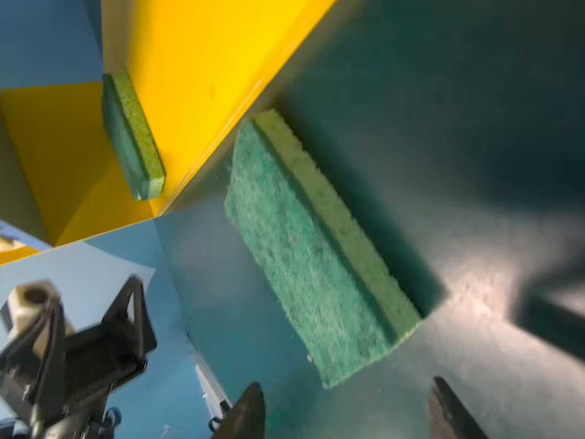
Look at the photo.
Input: the depth at the green sponge @ column 315, row 249?
Output: 13 centimeters
Input: the depth at the desk @ column 572, row 100?
Output: 7 centimeters
